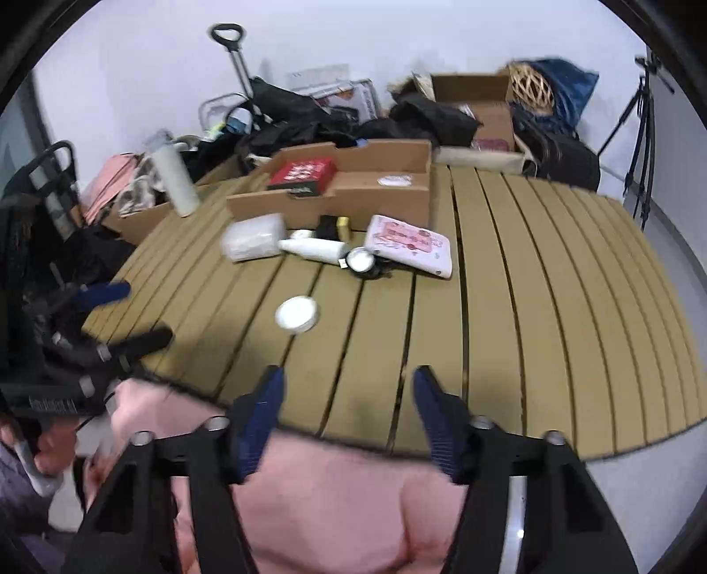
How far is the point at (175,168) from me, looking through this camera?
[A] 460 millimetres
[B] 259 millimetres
A
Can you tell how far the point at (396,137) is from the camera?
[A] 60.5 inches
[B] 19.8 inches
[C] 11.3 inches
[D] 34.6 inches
B
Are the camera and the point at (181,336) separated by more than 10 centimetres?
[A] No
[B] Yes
B
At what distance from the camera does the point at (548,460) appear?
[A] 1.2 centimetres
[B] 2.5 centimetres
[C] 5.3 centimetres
C
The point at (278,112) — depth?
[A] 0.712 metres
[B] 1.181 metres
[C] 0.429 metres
A
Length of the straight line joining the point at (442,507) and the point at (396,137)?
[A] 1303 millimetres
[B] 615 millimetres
B
